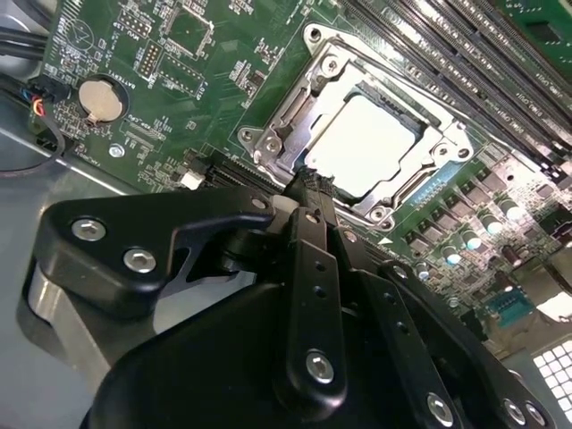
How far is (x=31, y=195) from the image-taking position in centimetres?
15.9

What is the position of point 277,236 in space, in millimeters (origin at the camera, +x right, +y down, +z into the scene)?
(-2, 7, 112)

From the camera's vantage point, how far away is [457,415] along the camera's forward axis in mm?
65

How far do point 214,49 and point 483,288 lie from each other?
0.710 ft

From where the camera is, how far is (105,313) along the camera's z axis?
6.8 cm

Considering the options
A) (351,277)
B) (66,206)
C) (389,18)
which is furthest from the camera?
(389,18)

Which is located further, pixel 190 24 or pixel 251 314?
pixel 190 24

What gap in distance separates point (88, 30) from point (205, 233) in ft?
0.400

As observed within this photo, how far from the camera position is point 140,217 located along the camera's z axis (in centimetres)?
8.1

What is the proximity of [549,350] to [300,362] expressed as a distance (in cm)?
21.7

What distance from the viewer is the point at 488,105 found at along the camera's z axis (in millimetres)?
163

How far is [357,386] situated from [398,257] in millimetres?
159

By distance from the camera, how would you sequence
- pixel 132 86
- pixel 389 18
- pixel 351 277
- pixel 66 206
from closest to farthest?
pixel 66 206, pixel 351 277, pixel 389 18, pixel 132 86

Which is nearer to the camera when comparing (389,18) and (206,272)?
(206,272)

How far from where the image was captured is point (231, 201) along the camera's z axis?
104mm

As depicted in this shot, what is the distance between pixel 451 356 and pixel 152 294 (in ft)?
0.252

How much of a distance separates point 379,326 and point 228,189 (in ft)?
0.192

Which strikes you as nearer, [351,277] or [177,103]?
[351,277]

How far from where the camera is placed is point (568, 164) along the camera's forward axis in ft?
0.532

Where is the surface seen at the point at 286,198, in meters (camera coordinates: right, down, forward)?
(0.001, -0.005, 0.134)

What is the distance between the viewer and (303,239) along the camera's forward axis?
0.330 feet

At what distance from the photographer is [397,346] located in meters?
0.075

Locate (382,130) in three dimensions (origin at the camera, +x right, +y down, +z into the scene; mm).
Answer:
(45, -38, 164)
